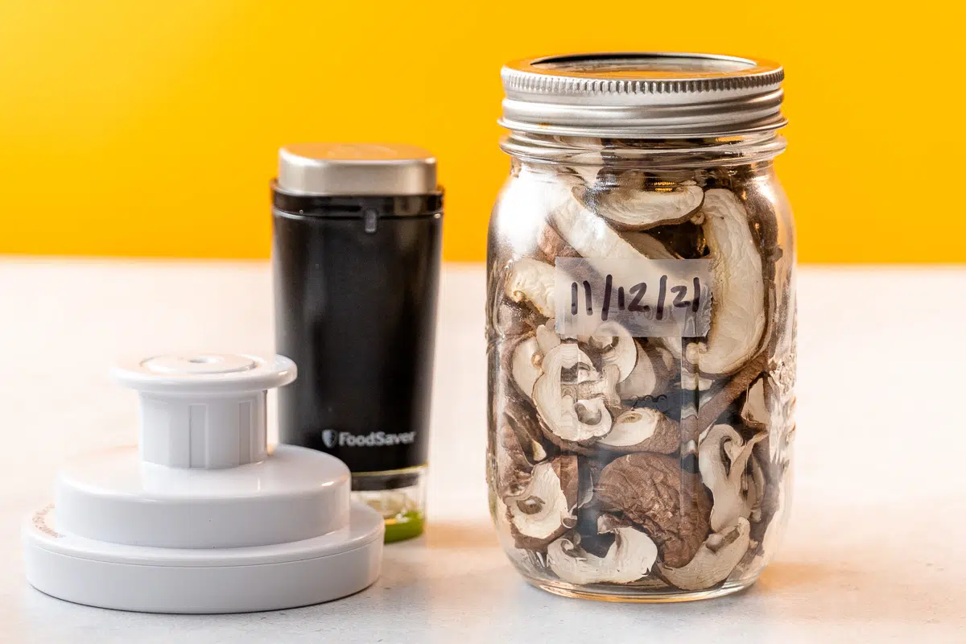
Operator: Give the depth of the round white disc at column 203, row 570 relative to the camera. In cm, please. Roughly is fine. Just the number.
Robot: 65
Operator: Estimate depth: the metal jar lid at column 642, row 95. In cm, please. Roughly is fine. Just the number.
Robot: 62
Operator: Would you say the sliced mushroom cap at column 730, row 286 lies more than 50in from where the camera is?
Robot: No
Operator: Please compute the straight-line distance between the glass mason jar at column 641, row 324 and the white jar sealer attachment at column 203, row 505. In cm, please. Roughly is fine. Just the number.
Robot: 15
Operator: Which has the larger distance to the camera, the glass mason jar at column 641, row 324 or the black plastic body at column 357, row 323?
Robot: black plastic body
